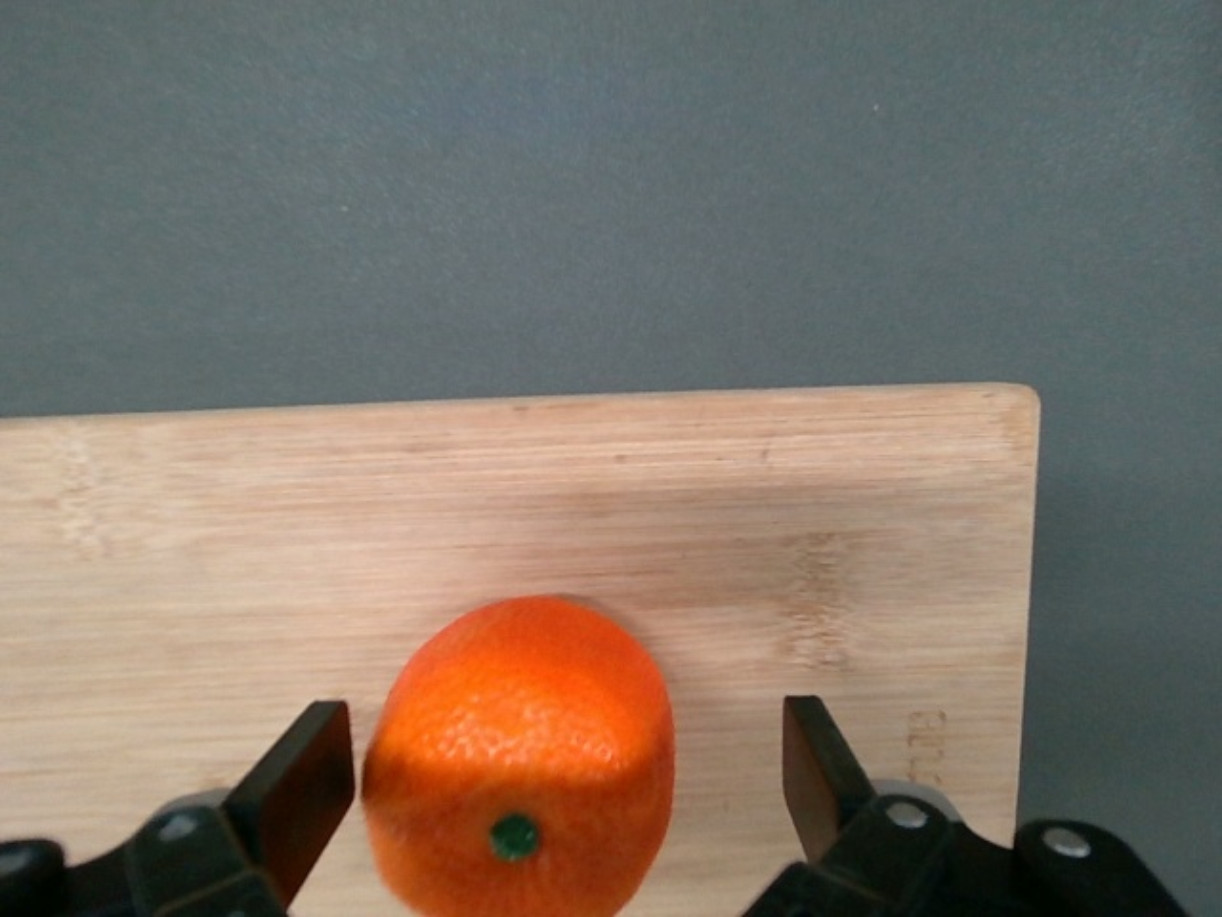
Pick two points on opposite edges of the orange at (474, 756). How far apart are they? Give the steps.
Physical size ≈ 6.3 cm
Edges: (367, 756), (674, 756)
Size in the image = 674 - 367 = 307 px
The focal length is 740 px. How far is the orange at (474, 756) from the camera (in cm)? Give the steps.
Distance from the camera = focal length · physical size / size in the image = 740 · 6.3 / 307 = 15.2 cm
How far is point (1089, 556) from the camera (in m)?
0.205
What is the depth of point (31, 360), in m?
0.190
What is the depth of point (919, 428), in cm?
18.4
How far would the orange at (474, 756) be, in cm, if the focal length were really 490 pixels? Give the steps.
Distance from the camera = focal length · physical size / size in the image = 490 · 6.3 / 307 = 10.1 cm
